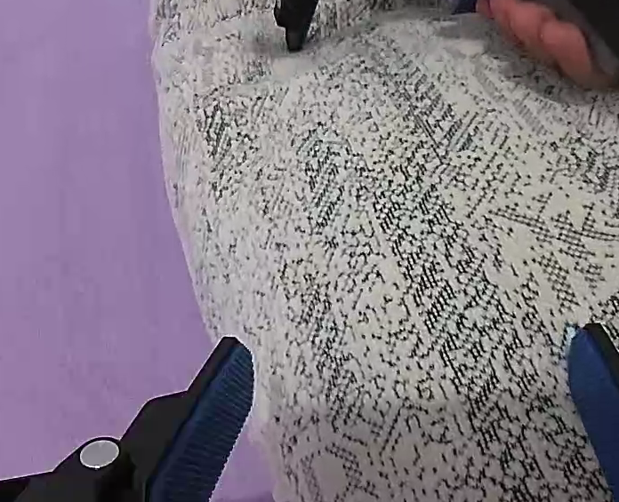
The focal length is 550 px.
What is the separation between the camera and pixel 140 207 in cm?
27.9

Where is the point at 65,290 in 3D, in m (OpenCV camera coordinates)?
(-0.118, 0.020, 0.248)

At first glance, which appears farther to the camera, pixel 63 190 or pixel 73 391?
pixel 63 190

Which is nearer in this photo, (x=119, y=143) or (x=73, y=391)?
(x=73, y=391)

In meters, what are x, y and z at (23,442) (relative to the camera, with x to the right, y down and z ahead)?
(-0.123, 0.080, 0.200)

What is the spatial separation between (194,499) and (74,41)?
1.345 ft

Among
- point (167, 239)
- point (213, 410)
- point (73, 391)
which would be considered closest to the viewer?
point (213, 410)

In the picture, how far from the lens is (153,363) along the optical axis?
232 millimetres

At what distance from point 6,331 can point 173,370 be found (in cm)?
8.5

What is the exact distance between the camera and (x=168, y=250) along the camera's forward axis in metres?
0.266

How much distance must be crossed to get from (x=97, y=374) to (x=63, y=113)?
184mm

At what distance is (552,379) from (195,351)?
0.168 m

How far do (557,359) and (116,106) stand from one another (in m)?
0.301

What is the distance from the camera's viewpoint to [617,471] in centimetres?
7.5

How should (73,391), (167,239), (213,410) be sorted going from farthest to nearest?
(167,239) > (73,391) > (213,410)

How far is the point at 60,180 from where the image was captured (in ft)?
0.933

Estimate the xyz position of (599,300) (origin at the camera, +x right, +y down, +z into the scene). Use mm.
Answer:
(62, 11, 107)

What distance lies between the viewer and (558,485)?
0.094 m

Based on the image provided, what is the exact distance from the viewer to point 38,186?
281mm

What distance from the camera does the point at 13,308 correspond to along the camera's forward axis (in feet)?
0.779

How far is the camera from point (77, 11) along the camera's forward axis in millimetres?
434

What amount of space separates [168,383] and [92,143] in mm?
155

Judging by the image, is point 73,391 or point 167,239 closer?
point 73,391
